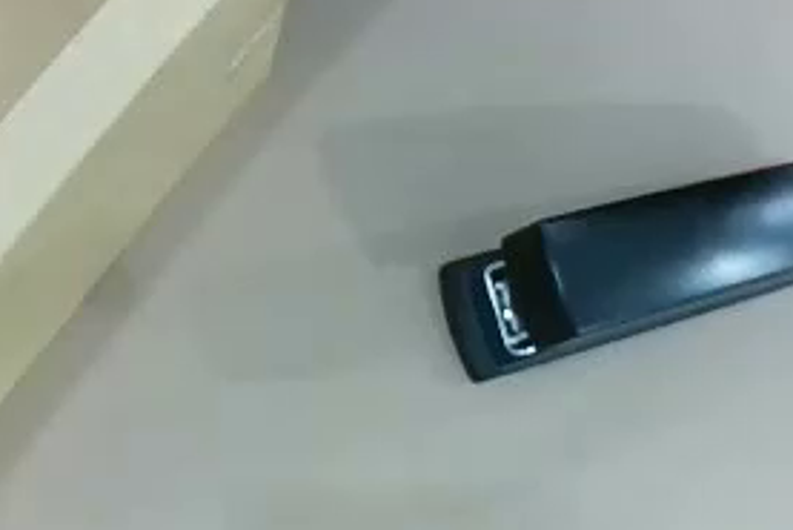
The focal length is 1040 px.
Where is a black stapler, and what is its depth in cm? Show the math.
Pixel: (582, 279)
Edge pixels: (640, 199), (678, 319)
Apparent span = √((678 − 640)² + (319 − 199)²) = 126 px
True span ≈ 2.9 cm
Depth = focal length × true span / apparent span = 1040 × 2.9 / 126 = 23.9 cm
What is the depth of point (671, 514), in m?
0.27
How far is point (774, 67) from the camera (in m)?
0.30
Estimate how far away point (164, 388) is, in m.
0.26
